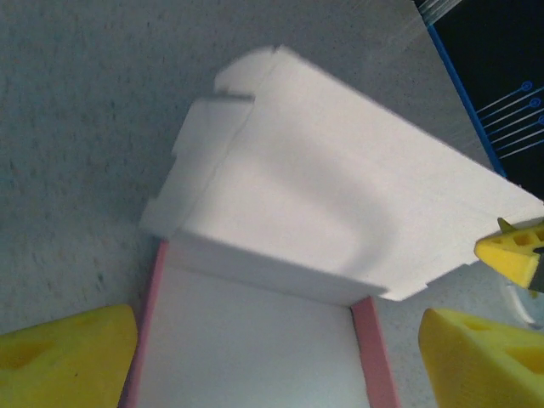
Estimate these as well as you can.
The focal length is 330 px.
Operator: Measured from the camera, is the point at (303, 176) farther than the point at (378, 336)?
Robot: No.
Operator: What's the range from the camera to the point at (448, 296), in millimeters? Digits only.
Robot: 430
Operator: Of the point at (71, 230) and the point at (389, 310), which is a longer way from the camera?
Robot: point at (389, 310)
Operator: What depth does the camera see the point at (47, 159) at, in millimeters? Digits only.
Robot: 232
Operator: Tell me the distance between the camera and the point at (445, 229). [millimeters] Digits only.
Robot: 223
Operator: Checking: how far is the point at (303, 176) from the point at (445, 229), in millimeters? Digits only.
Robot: 117
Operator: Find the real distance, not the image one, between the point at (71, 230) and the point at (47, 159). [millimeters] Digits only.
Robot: 55
